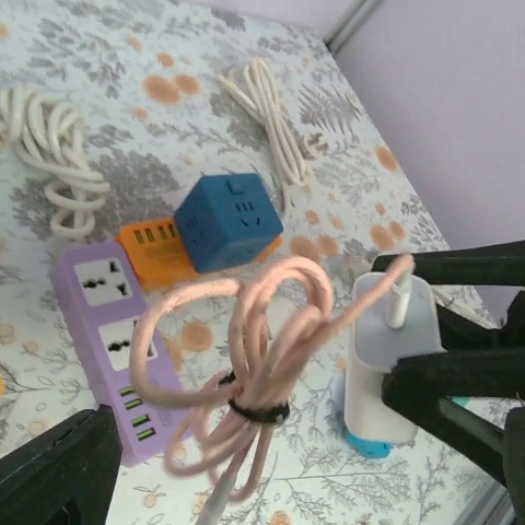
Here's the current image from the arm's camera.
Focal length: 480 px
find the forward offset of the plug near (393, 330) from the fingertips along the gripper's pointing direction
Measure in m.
0.054 m
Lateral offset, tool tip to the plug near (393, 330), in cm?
2.6 cm right
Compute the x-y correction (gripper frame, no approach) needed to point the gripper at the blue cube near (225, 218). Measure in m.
0.063 m left, 0.052 m down
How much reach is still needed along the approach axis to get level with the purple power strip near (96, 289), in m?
0.226 m
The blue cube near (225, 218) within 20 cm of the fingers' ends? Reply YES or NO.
NO
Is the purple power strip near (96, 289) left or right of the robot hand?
Left
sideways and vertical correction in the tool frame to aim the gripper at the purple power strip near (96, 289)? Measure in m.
0.152 m left, 0.091 m down
